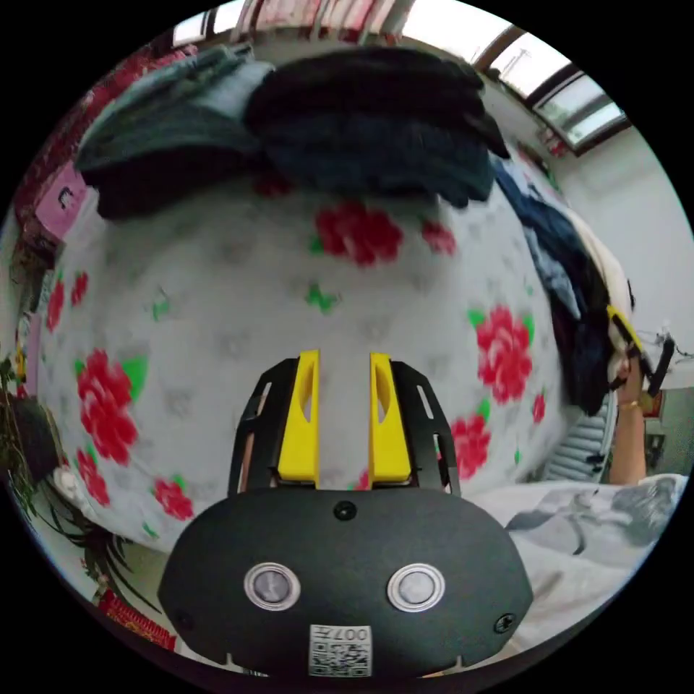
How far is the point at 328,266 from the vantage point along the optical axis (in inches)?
11.28

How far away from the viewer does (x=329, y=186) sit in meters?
0.264

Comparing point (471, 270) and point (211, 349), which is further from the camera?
point (471, 270)

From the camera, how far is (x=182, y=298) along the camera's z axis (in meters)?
0.233

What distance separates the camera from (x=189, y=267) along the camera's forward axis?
0.780 ft

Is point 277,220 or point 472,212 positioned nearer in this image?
point 277,220

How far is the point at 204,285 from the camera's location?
242 millimetres

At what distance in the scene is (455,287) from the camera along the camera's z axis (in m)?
0.334

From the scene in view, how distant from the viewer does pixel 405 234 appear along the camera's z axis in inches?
12.75

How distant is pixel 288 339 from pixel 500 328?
40.6cm

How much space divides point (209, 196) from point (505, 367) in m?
0.668

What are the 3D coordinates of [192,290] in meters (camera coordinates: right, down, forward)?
(-0.231, -0.091, 0.237)

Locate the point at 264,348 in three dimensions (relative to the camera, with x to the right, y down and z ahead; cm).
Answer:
(-11.3, -0.6, 25.6)

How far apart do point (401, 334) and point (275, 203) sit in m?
0.307

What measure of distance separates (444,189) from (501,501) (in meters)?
0.645

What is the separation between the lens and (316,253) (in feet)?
0.934

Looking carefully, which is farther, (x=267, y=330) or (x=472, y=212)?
(x=472, y=212)

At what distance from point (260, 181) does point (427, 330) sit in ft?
1.337

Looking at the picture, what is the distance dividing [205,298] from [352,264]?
22.5 cm

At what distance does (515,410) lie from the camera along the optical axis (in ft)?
1.130

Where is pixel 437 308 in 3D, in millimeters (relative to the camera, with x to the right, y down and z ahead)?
(146, -75, 319)
